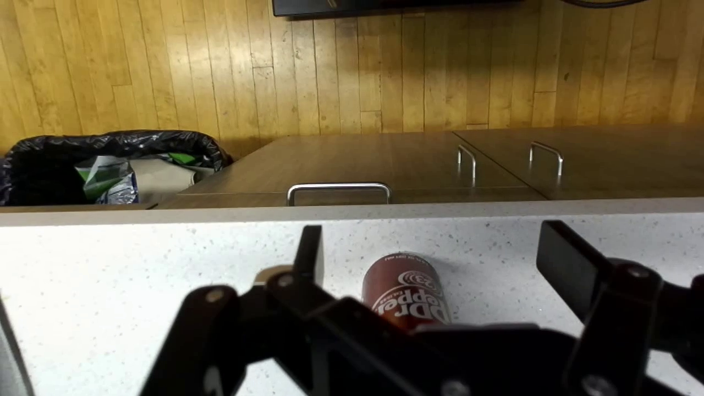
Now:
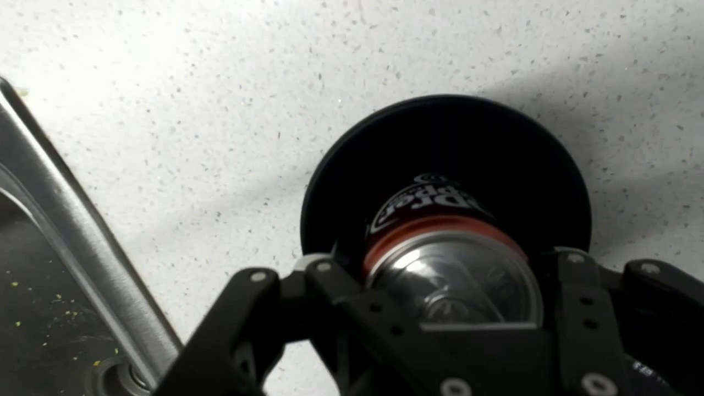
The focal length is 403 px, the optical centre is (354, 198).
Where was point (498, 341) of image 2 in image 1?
on the gripper
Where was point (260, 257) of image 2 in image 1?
out of view
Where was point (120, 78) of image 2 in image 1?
[59, 311]
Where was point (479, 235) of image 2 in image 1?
moved
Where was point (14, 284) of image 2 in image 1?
out of view
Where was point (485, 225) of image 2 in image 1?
moved
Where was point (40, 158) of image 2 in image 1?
out of view
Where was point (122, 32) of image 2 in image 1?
[70, 289]
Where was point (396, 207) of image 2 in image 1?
moved
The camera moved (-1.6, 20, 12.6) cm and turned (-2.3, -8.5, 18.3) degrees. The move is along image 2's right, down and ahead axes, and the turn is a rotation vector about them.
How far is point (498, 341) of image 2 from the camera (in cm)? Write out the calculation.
In image 1: it moves with the camera, so can't triangulate
Estimated depth ≈ 9.3 cm
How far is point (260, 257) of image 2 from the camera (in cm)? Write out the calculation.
In image 1: out of view, so can't triangulate
Estimated depth ≈ 25.0 cm
